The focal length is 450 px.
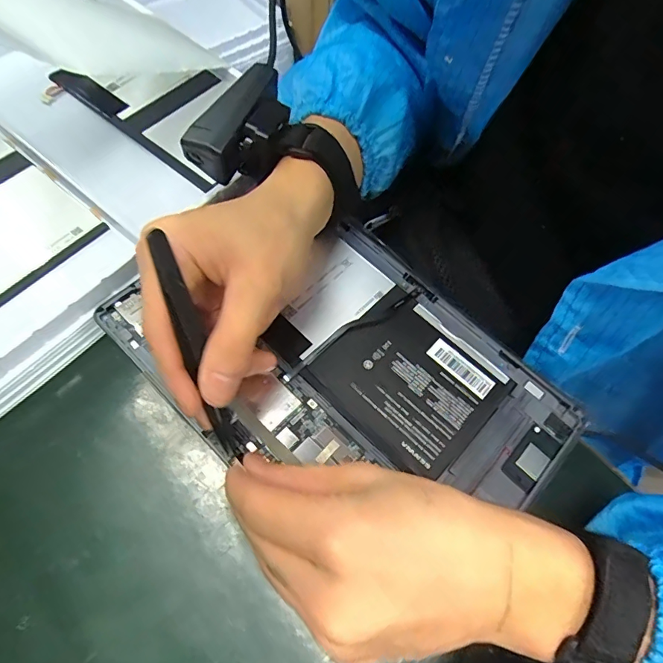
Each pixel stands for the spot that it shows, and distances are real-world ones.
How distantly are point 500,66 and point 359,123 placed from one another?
0.089 metres

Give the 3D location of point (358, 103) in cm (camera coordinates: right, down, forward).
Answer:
(1.7, -14.4, 28.7)

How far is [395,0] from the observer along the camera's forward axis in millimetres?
287

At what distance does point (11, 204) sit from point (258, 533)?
0.291 m

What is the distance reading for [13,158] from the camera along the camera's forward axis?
0.320m

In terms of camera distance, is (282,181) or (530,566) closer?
(530,566)

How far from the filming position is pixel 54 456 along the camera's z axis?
0.266m

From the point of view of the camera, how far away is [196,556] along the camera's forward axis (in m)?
0.249

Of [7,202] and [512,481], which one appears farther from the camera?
[7,202]

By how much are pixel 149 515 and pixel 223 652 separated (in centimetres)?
8.0

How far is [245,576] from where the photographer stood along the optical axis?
0.246 m

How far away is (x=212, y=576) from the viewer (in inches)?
9.65

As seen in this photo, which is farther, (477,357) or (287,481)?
(477,357)

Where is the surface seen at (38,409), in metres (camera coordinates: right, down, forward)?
(-0.179, 0.047, 0.277)

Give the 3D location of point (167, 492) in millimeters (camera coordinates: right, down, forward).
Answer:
(-94, 92, 261)

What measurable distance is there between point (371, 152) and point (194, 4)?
75.3 cm

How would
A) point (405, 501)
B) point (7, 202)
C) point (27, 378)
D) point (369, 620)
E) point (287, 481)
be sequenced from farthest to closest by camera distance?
point (7, 202)
point (27, 378)
point (287, 481)
point (405, 501)
point (369, 620)

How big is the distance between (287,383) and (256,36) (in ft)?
1.974

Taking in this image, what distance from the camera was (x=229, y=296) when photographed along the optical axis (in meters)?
0.217

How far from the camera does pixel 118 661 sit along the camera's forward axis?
22.6 cm

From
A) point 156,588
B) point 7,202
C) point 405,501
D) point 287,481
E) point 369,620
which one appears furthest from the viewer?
point 7,202

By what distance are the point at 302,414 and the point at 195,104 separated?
26.4 centimetres

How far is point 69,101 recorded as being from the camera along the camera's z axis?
1.150 feet
